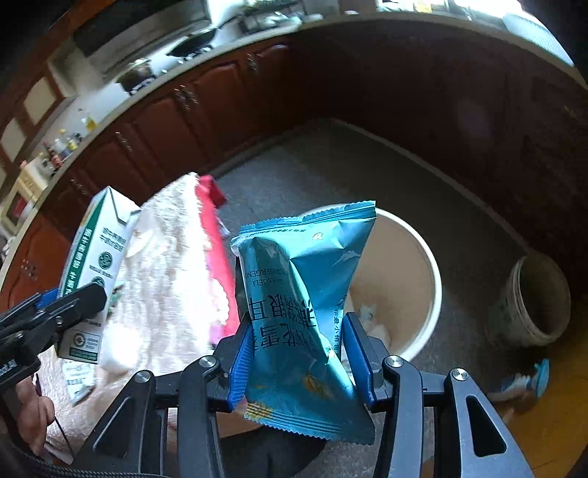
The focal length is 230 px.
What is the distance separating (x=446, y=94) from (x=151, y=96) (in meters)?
1.39

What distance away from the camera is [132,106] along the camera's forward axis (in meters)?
0.75

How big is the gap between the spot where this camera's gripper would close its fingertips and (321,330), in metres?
0.03

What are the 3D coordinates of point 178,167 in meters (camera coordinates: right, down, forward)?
(-0.724, -0.576, 1.179)

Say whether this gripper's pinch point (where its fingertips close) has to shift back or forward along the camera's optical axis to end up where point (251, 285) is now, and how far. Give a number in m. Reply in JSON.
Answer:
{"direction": "back", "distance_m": 0.020}

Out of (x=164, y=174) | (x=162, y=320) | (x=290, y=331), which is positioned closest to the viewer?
(x=290, y=331)

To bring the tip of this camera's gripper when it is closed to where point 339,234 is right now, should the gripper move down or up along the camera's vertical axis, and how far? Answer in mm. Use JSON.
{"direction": "up", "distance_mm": 49}

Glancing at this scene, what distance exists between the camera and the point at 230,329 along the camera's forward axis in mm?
226

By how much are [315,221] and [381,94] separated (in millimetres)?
1181

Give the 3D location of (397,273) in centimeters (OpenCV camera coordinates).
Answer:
(18.4, 2.1, 38.7)

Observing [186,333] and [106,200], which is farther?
[186,333]

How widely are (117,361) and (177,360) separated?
0.377 feet

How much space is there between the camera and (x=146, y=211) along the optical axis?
393mm

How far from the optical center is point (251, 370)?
4.09 inches

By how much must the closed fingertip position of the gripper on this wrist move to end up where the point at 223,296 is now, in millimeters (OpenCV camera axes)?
(-85, 4, 121)

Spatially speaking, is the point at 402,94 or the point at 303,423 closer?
the point at 303,423

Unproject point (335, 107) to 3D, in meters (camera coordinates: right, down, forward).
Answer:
(0.262, -1.022, 1.249)

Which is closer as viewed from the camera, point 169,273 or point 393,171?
point 169,273

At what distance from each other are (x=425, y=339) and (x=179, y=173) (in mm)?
1464

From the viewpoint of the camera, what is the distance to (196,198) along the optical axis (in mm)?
358

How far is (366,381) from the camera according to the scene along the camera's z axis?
72mm

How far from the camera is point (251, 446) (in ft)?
0.64

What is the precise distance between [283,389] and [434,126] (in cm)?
109.5

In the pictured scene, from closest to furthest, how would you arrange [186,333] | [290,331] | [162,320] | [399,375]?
1. [399,375]
2. [290,331]
3. [186,333]
4. [162,320]

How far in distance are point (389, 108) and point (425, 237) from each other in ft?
2.25

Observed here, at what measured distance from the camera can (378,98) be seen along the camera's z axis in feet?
2.94

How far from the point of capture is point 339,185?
1063 mm
